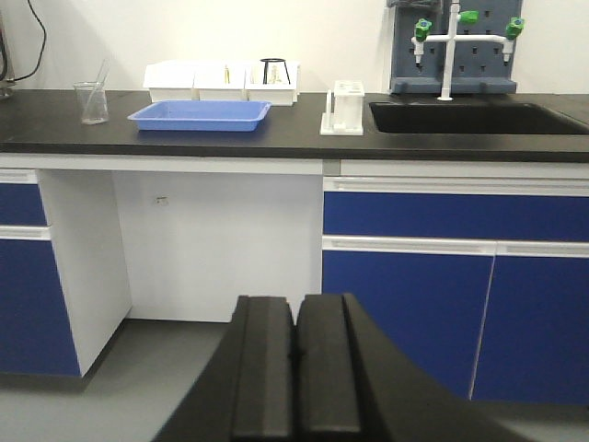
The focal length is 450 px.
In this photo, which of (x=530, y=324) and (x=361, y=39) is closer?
(x=530, y=324)

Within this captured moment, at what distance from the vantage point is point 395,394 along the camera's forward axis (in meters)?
0.07

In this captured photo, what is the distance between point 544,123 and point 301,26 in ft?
2.71

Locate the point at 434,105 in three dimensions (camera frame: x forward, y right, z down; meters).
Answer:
(1.411, 0.436, -0.317)

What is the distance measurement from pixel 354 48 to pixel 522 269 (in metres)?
0.93

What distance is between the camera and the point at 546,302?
106.8cm

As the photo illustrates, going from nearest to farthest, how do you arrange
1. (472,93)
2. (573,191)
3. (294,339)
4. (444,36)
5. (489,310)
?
1. (294,339)
2. (573,191)
3. (489,310)
4. (444,36)
5. (472,93)

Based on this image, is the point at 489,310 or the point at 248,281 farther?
the point at 248,281

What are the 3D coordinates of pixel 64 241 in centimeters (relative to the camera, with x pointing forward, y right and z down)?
(118.5, -59.0, 8.7)

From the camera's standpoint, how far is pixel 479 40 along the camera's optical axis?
54.14 inches

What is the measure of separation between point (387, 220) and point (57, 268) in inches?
32.61

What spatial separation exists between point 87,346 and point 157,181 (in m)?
0.52

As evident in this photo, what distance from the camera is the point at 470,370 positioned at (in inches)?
45.72

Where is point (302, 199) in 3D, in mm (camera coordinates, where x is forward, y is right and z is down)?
(1412, 27, -27)

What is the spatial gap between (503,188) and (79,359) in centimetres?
117.8

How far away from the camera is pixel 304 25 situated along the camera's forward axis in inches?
61.54

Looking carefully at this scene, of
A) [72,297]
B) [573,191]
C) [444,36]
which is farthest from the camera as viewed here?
[444,36]

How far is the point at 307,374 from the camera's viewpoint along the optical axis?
86mm

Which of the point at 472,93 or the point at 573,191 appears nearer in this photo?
the point at 573,191

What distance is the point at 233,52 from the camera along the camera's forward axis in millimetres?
1618

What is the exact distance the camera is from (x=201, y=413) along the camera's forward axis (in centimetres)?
7.1

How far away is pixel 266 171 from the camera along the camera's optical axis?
1001mm

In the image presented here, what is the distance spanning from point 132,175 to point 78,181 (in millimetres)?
206
